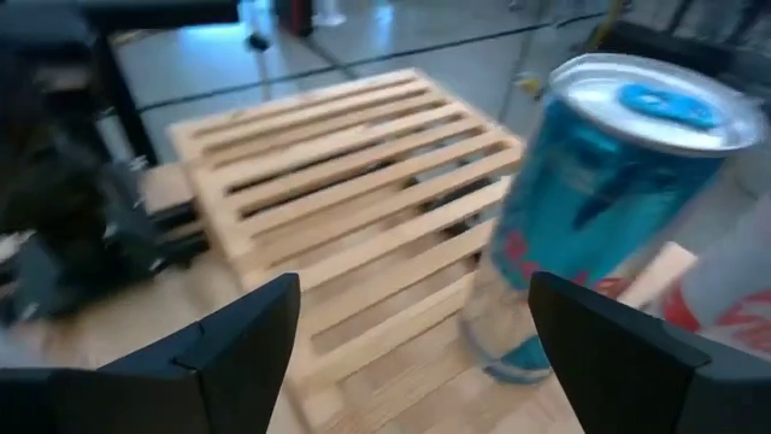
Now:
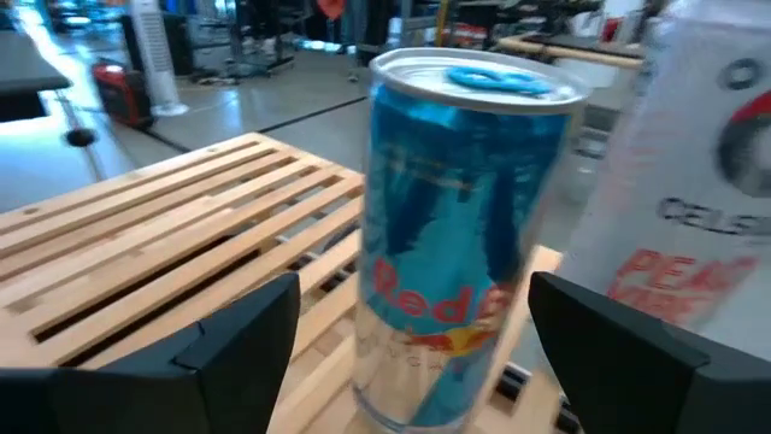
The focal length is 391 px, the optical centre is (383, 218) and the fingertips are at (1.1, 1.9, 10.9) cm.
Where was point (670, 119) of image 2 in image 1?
out of view
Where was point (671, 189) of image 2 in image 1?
out of view
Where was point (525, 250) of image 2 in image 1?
[650, 253]
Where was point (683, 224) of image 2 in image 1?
out of view
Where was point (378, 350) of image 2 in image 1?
[491, 297]
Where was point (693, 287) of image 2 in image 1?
out of view
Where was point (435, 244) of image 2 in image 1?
[568, 233]
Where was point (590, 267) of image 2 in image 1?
[716, 281]
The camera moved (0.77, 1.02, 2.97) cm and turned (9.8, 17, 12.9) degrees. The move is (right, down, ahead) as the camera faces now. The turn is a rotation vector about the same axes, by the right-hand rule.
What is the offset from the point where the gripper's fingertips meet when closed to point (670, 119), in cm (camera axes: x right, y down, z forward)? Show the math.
Same point in image 1: out of view, so can't triangulate
Estimated depth ≈ 11.0 cm
Right of the camera = (x - centre x) · depth / focal length = (670 - 383) · 11.0 / 391 = 8.1 cm
Down from the camera = (y - centre y) · depth / focal length = (119 - 218) · 11.0 / 391 = -2.8 cm
From the fingertips = (right, down, depth) - fingertips = (8.1, -2.8, 11.0) - (1.1, 1.9, 10.9) = (7.0, -4.7, 0.1) cm
Between the fingers? no
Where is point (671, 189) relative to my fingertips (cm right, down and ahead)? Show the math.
Same point in image 1: out of view, so can't triangulate
Estimated depth ≈ 11.3 cm
Right of the camera = (x - centre x) · depth / focal length = (671 - 383) · 11.3 / 391 = 8.3 cm
Down from the camera = (y - centre y) · depth / focal length = (189 - 218) · 11.3 / 391 = -0.8 cm
From the fingertips = (right, down, depth) - fingertips = (8.3, -0.8, 11.3) - (1.1, 1.9, 10.9) = (7.2, -2.7, 0.4) cm
Between the fingers? no
